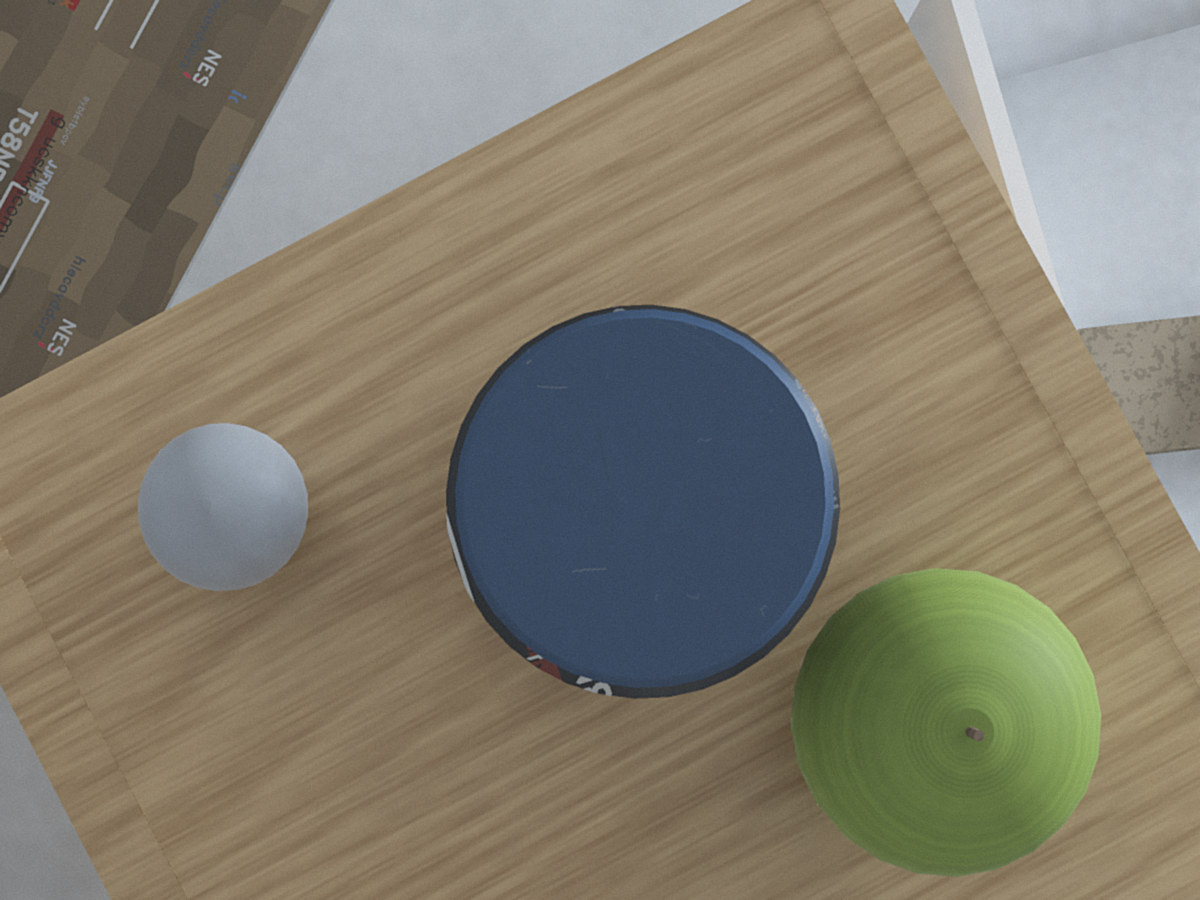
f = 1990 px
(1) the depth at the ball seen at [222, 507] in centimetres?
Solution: About 48.7 cm from the camera.
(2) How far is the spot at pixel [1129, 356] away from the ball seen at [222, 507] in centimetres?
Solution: I get 52.1 cm.
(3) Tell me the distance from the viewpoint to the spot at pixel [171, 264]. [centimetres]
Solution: Its depth is about 174.4 cm.
